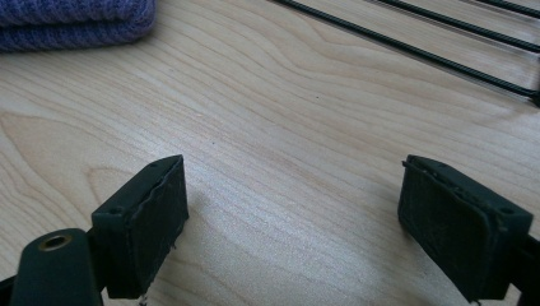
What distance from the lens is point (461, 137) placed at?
0.117 meters

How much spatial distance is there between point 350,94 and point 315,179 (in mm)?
47

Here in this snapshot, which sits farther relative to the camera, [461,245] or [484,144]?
[484,144]

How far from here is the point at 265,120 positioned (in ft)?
0.401

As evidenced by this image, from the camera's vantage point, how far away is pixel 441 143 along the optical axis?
11.6cm

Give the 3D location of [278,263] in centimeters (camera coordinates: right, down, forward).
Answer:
(0.3, 3.8, 9.4)

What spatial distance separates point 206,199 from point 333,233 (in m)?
0.048

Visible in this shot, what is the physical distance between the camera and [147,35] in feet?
0.492

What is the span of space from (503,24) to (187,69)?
0.171 m

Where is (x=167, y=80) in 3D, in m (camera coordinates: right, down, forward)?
(-0.049, -0.035, 0.134)

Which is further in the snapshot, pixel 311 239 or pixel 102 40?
pixel 102 40

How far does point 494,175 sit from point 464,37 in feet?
0.267

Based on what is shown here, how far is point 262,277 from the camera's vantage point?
92 millimetres

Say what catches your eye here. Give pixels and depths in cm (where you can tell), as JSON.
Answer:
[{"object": "wire rack", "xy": [431, 56]}, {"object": "beanie", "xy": [77, 22], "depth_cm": 13.3}]

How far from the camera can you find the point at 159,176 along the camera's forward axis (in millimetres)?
74

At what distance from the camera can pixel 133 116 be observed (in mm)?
124

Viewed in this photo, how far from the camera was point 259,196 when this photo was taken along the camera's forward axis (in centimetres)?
10.5
